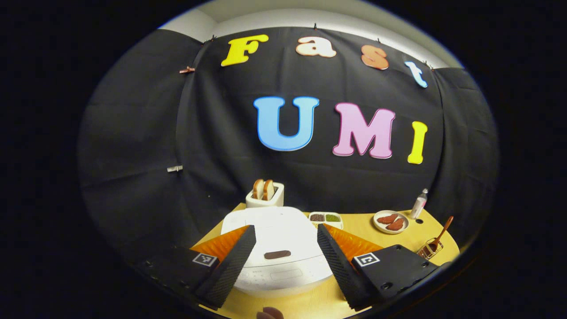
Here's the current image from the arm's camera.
(1) Which is at less depth: the spot at [302, 266] or the spot at [362, 210]?
Solution: spot at [302, 266]
(2) Let me know the depth of the spot at [238, 112]. (in millimetres) Number only.
Solution: 697
(3) What's the depth of the spot at [227, 111] in this frame (millimetres)? Number only.
Solution: 705
(4) distance camera the spot at [184, 227]
(in millimetres) Number only.
Solution: 686
(5) Estimate the distance that separates the spot at [304, 81] and the spot at [184, 227]. (in millimetres) Number only.
Solution: 1252
